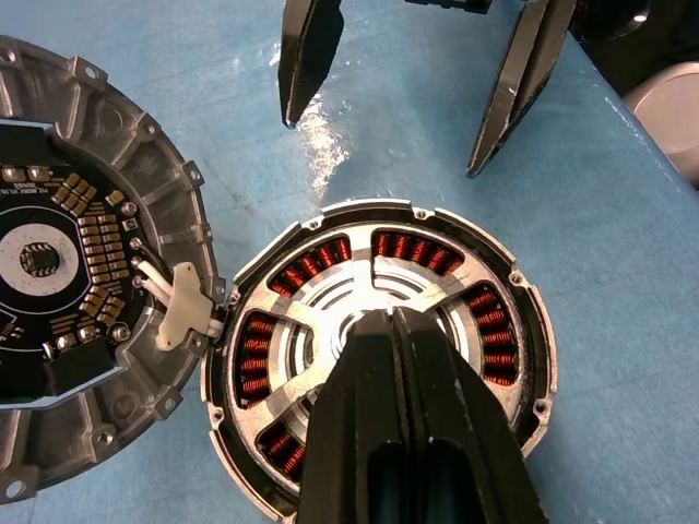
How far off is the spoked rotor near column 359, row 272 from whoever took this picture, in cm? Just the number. 12.3
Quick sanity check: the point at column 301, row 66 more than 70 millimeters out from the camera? yes
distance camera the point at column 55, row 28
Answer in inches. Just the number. 10.0
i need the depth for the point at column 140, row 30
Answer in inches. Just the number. 9.6
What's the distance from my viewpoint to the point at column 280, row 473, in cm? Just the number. 10.5
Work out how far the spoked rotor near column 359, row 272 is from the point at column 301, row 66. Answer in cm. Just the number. 7.6
